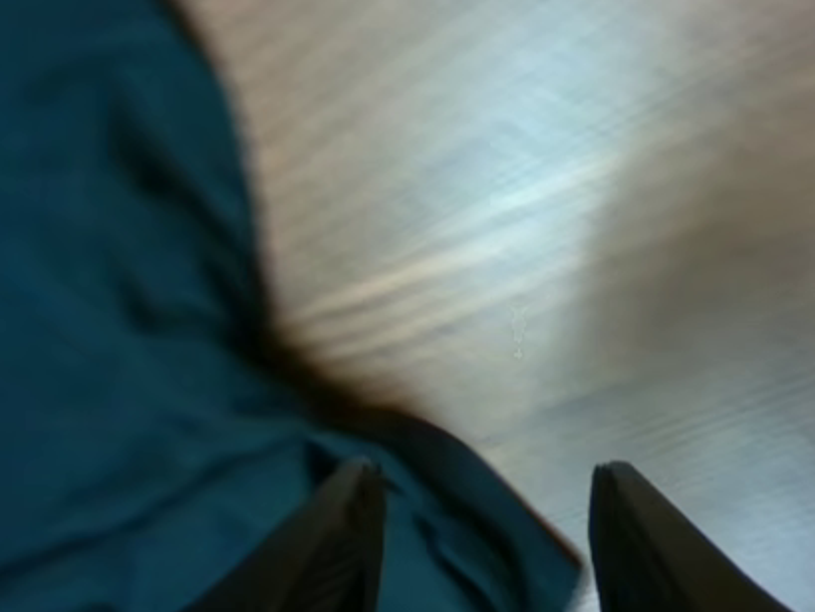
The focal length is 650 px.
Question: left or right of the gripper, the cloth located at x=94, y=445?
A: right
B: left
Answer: B

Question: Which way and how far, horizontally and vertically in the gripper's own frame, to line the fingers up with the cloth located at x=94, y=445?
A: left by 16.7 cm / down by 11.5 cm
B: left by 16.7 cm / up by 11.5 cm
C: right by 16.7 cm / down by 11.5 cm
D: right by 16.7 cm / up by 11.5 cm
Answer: A

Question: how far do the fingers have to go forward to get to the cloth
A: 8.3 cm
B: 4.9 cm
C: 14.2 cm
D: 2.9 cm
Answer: C

